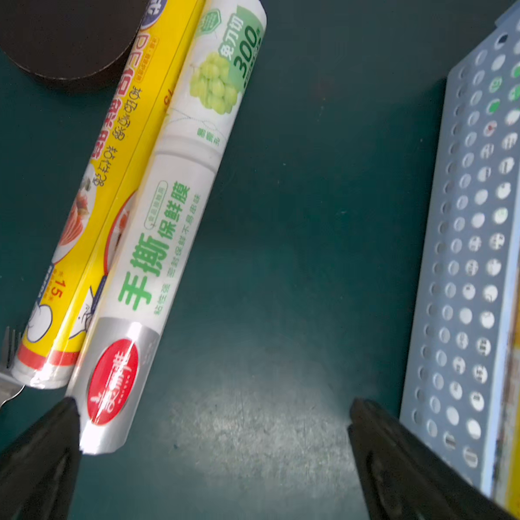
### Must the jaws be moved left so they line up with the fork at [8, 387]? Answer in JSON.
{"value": true}

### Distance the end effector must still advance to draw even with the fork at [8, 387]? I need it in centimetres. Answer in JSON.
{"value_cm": 9.1}

